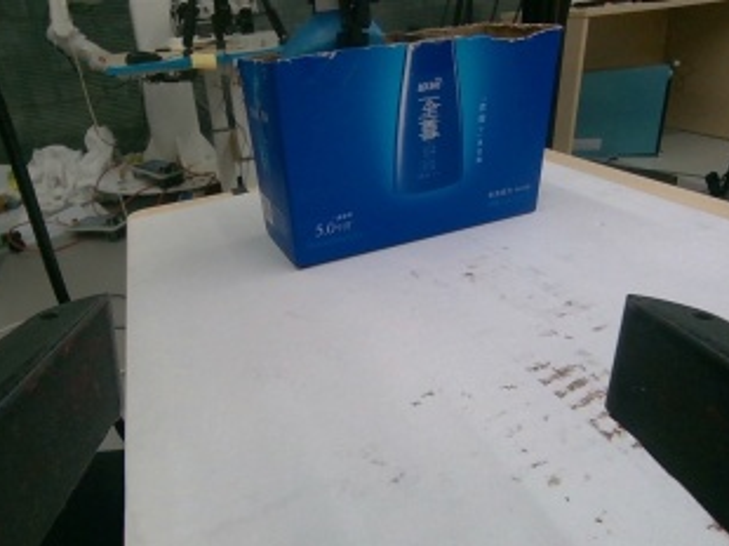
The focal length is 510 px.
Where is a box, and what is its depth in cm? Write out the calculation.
Position in the image: (400, 123)
Edge pixels: (398, 38), (430, 233)
Size in pixels = √((430 - 398)² + (233 - 38)²) = 198 px
Actual size ≈ 16.5 cm
Depth = focal length × actual size / size in pixels = 510 × 16.5 / 198 = 42.5 cm
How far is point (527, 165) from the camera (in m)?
0.466
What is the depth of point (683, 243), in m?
0.410
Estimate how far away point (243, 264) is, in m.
0.458
